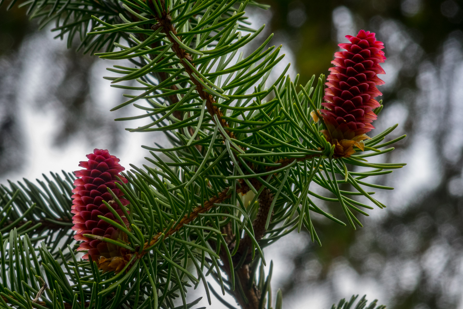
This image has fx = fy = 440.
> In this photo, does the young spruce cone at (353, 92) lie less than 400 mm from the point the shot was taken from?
yes
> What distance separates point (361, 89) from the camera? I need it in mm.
roughly 150 mm
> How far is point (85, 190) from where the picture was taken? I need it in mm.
roughly 151 mm
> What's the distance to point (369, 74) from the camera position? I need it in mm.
roughly 149 mm
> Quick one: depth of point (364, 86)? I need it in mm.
roughly 149 mm
